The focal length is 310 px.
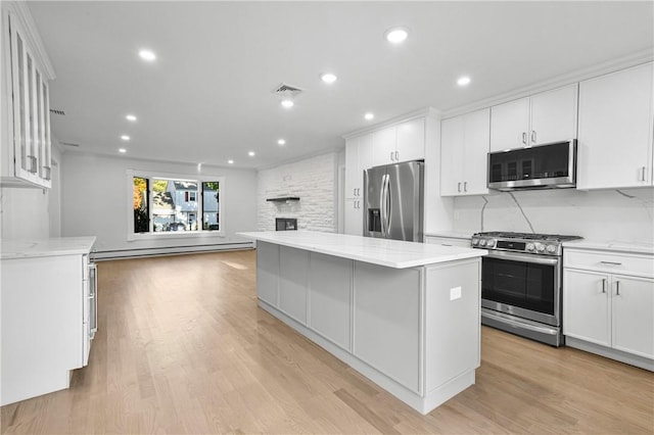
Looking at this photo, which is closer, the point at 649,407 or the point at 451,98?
the point at 649,407

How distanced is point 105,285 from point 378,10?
535 centimetres

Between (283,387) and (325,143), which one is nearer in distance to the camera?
(283,387)

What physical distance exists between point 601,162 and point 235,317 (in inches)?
153

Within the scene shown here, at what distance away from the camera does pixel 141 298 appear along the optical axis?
4.16m

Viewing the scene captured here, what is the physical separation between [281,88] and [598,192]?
332 centimetres

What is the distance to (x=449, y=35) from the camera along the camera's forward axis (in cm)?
225

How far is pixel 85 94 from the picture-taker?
3.41 metres

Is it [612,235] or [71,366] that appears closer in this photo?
[71,366]

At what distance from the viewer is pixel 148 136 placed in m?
5.35

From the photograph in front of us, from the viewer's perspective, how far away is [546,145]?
10.0 ft

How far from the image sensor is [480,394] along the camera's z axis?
201 cm

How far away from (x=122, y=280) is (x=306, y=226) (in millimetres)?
3803

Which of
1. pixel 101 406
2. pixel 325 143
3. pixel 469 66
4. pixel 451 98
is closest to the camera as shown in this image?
pixel 101 406

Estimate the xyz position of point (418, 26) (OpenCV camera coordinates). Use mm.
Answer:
(630, -1321, 2139)

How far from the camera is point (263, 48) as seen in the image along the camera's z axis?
8.02 feet

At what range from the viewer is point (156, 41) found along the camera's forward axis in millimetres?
2336

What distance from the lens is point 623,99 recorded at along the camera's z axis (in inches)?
104

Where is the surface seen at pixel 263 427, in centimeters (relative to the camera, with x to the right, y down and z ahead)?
(-35, 115, 169)

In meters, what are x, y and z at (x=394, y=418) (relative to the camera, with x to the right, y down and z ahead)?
(0.39, 1.14, 1.77)

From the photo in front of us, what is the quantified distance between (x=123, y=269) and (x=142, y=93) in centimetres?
424

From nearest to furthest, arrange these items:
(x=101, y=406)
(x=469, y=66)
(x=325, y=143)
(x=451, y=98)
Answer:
(x=101, y=406) → (x=469, y=66) → (x=451, y=98) → (x=325, y=143)

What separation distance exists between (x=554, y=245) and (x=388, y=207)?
6.44 ft
